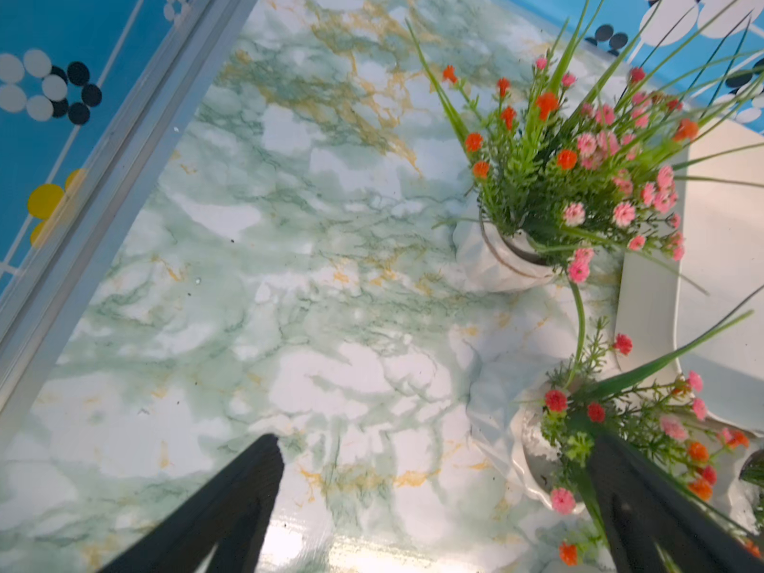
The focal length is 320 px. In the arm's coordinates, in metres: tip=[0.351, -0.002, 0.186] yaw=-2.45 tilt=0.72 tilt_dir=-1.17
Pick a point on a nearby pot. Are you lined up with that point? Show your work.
Nearby pot: pixel (527, 437)
Going straight down, the gripper lands at: (377, 384)
Gap right in the picture ≈ 0.088 m
Gap up in the picture ≈ -0.024 m
Picture right, in the arm's axes = (cos(yaw), sin(yaw)) = (cos(-2.45), sin(-2.45)) = (-0.770, -0.638)
Picture up, in the arm's axes = (-sin(yaw), cos(yaw)) = (0.638, -0.770)
Move = gap right · picture right + gap up · picture up = 0.088 · (-0.770, -0.638) + (-0.024) · (0.638, -0.770) = (-0.083, -0.038) m
Goal = tip + move = (0.351, -0.002) + (-0.083, -0.038) = (0.268, -0.040) m
Length of the move = √((-0.083)² + (-0.038)²) = 0.091 m
Lined up (within 0.02 m)? 0.091 ≥ 0.02, so no
